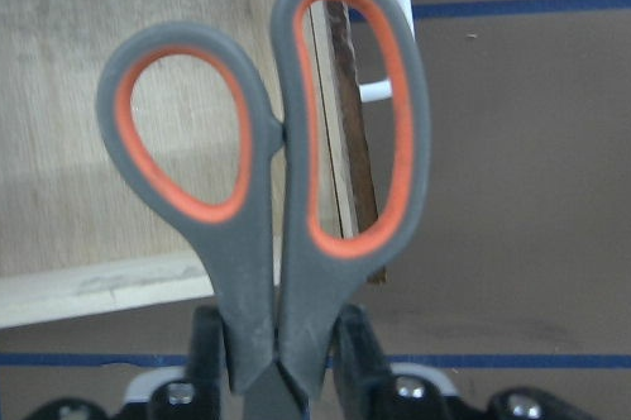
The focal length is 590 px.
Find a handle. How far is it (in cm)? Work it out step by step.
Pixel: (325, 268)
Edges: (288, 182), (426, 178)
Apparent size = √((426 − 288)² + (182 − 178)²) = 138 px
Real size ≈ 3.5 cm
Depth = focal length × real size / apparent size = 590 × 3.5 / 138 = 15.0 cm
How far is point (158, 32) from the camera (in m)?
0.14
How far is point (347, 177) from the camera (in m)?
0.25
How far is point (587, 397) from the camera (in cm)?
40.4
